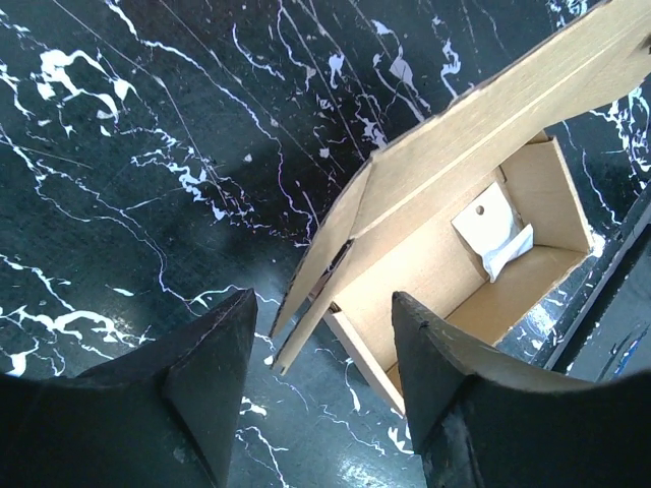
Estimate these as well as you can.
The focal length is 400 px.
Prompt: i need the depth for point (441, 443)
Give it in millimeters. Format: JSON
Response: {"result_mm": 85}

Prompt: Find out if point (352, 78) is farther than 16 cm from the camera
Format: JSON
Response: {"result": true}

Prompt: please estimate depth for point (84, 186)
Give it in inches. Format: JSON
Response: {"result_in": 8}

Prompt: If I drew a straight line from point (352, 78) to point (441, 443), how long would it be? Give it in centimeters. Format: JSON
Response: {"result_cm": 23}

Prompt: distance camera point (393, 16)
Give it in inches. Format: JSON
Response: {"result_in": 10}

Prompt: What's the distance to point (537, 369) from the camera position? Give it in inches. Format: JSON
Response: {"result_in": 3}

